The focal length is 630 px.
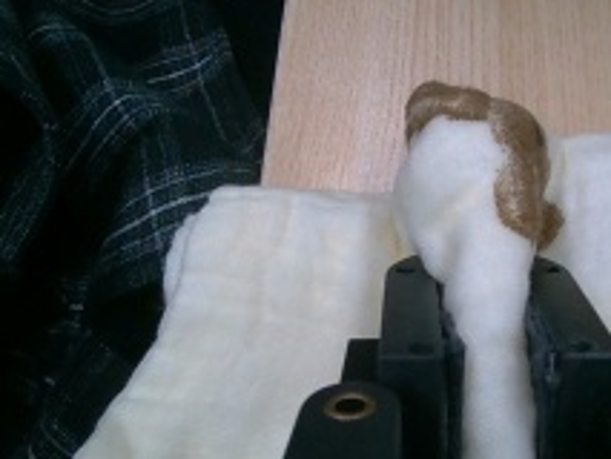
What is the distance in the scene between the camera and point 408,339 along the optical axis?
77 millimetres

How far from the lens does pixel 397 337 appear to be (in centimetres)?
7.8

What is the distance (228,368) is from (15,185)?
11.4 cm

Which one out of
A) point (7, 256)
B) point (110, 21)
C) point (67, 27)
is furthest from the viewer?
point (110, 21)

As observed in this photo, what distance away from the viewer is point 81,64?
22.2 centimetres

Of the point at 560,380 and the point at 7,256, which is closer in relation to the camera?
the point at 560,380

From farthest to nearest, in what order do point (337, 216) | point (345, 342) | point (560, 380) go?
point (337, 216)
point (345, 342)
point (560, 380)

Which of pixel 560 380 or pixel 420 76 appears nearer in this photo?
pixel 560 380

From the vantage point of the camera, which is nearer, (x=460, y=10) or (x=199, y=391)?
(x=199, y=391)

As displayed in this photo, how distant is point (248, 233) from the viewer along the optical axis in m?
0.138

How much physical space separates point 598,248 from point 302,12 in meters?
0.096

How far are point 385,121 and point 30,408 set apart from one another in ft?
0.446

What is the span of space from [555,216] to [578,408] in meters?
0.045

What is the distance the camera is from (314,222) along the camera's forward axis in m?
0.135

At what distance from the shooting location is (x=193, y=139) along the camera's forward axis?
0.201m

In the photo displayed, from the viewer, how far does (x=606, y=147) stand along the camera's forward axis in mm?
121

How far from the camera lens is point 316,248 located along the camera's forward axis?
5.19 inches

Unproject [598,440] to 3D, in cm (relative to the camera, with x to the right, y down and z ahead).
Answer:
(3.5, 2.5, 6.9)

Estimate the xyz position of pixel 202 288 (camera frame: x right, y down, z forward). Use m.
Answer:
(-0.021, 0.012, 0.135)

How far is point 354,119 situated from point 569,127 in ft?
0.158

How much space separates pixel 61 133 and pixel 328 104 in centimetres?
10.1

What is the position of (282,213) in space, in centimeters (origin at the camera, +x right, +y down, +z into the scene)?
(-0.4, -0.3, 13.8)

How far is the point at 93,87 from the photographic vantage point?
0.215 metres
